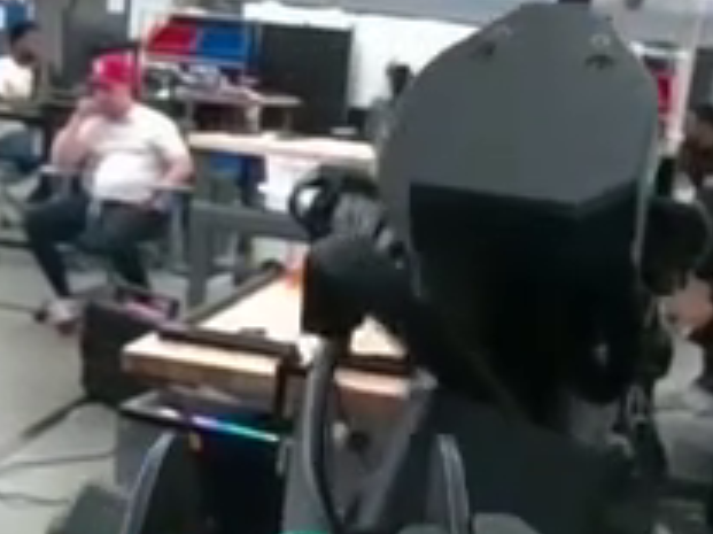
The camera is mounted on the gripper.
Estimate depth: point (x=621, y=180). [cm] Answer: around 24.1 cm
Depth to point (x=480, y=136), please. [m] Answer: around 0.253 m
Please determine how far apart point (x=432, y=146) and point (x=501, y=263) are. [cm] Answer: around 3.0 cm
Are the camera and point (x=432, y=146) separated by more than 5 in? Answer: yes
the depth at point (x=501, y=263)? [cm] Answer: around 25.3 cm
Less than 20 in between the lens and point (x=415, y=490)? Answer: yes
